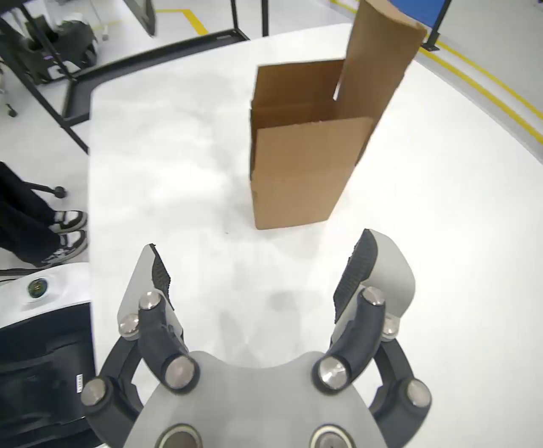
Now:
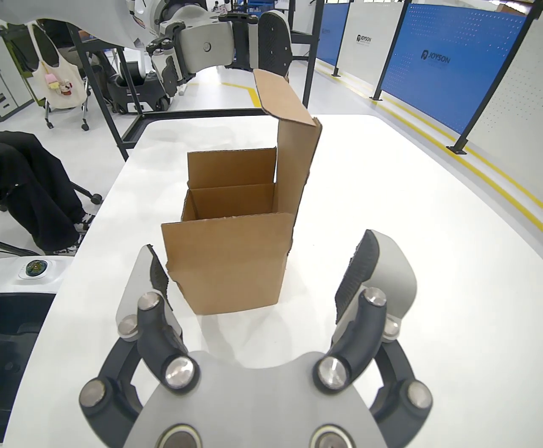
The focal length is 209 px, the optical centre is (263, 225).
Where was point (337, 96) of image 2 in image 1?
[292, 1]
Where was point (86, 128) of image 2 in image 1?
[14, 114]
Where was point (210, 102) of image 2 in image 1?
[146, 40]
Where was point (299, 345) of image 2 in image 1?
hidden
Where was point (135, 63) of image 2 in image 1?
[42, 17]
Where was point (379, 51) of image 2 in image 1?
out of view
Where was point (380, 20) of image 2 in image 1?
out of view
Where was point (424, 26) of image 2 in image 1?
out of view
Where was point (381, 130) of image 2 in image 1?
hidden
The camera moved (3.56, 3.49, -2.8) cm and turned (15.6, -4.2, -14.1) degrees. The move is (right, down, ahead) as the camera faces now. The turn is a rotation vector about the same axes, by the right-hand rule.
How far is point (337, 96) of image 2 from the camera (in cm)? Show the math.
Same point in image 1: (292, 1)
Lens distortion: too large to triangulate
Depth by eye ≈ 271.7 cm
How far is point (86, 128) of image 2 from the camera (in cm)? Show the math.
Same point in image 1: (14, 114)
Lens distortion: too large to triangulate
Depth by eye ≈ 184.4 cm
